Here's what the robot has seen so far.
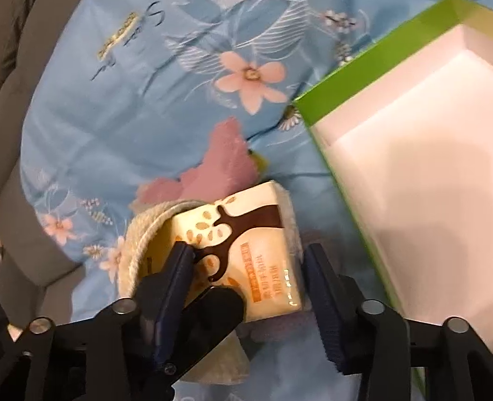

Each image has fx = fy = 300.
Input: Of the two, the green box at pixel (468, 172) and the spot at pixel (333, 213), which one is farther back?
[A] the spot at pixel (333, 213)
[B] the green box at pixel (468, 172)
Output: A
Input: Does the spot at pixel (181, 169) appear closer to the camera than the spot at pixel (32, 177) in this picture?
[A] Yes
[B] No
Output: A
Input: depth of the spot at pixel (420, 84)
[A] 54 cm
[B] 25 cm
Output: B
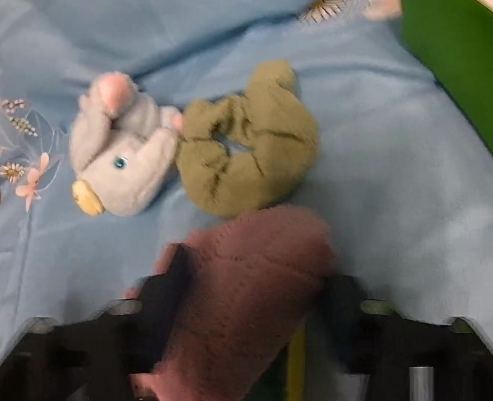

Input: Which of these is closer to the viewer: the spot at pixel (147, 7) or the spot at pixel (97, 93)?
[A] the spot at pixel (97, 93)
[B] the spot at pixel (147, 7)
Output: A
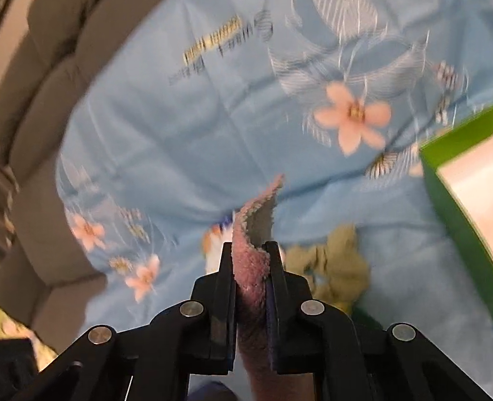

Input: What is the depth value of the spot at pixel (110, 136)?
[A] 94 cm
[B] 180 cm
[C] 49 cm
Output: C
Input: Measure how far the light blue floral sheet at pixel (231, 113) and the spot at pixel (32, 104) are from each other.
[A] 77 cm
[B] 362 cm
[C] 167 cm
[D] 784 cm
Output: A
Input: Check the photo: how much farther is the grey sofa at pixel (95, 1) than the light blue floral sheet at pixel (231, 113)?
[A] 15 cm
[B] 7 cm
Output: A
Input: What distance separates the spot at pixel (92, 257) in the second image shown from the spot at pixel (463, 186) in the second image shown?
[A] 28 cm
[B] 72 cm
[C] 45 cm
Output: A
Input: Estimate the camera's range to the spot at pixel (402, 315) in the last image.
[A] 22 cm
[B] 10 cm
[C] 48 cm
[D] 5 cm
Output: A
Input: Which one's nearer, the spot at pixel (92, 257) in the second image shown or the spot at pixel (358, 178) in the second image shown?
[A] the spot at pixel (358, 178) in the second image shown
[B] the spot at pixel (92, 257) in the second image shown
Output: A
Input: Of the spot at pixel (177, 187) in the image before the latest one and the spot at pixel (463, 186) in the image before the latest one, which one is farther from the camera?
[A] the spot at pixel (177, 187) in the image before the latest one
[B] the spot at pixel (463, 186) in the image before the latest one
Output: A
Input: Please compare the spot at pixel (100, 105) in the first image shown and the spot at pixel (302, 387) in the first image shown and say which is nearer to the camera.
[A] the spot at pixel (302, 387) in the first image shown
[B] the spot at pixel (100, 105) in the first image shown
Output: A
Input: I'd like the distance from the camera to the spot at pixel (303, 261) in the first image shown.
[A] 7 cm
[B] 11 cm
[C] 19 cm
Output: B
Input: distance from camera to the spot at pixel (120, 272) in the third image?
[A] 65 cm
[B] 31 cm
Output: A
